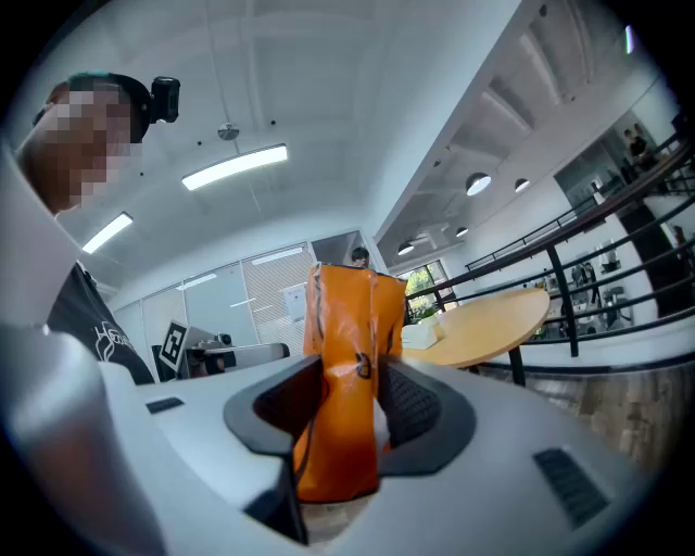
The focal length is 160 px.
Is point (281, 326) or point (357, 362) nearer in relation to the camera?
point (357, 362)

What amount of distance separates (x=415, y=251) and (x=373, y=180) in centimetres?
358.9

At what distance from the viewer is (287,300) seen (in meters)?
1.989

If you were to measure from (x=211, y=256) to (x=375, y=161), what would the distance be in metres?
2.559

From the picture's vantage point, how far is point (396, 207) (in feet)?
6.051

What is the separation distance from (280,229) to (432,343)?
2254 millimetres

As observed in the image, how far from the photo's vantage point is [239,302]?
1867 millimetres

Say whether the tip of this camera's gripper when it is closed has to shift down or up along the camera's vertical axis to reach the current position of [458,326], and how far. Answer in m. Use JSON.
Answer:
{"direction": "down", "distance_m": 0.247}

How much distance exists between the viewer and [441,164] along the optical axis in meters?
2.813

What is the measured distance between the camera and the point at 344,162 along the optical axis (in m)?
2.356

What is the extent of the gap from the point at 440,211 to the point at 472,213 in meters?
1.088

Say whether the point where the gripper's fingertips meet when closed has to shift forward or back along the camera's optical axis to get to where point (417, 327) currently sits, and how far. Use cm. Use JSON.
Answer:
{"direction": "forward", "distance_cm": 72.2}

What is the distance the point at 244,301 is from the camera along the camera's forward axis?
188.2 centimetres

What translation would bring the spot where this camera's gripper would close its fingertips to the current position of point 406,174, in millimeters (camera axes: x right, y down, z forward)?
(583, -1036, 1294)

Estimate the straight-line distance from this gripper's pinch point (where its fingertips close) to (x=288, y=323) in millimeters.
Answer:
2027

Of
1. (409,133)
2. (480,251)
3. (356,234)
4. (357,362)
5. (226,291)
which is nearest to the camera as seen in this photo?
(357,362)

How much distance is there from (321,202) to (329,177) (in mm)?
538

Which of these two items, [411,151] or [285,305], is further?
[285,305]

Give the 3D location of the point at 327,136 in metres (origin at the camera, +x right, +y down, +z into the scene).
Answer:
(-0.275, -1.897, 1.835)

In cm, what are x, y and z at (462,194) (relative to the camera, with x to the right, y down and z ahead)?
(345.3, -241.7, 406.1)

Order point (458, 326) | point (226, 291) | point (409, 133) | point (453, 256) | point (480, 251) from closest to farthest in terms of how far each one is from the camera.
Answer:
1. point (458, 326)
2. point (409, 133)
3. point (226, 291)
4. point (480, 251)
5. point (453, 256)

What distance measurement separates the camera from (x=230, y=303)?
1.842 m

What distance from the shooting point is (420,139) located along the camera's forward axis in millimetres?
1066

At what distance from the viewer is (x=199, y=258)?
188.1 cm

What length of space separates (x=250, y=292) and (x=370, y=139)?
97.12 inches

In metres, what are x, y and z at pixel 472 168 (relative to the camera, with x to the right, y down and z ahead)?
(3.146, -2.666, 3.079)

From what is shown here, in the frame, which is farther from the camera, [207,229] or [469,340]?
[207,229]
